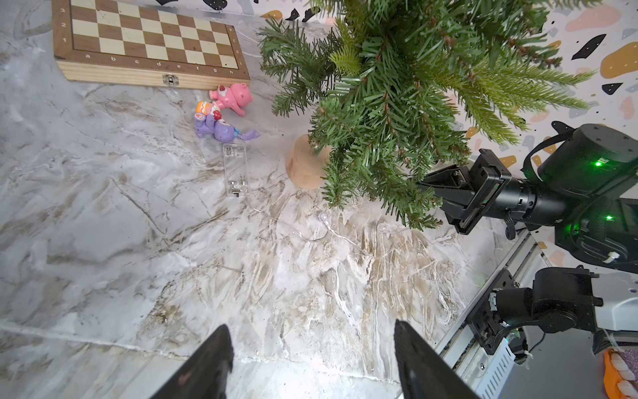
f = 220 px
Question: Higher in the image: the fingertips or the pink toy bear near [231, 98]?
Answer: The pink toy bear near [231, 98].

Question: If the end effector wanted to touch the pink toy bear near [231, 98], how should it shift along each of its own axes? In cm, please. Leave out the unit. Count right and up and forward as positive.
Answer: (-13.7, 7.2, 33.8)

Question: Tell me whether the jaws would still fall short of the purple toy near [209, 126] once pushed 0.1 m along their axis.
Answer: Yes.

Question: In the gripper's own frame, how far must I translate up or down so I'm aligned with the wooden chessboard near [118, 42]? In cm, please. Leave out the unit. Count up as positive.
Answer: 14.0

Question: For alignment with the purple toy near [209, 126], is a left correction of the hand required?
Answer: Yes.

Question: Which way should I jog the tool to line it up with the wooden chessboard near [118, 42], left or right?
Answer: left

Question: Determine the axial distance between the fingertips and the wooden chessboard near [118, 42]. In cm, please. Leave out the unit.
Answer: 31.1

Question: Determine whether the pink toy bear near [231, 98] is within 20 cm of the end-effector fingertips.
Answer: No.

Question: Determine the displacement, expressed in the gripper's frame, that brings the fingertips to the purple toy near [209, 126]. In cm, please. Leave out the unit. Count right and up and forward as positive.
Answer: (-15.5, 3.9, 27.9)

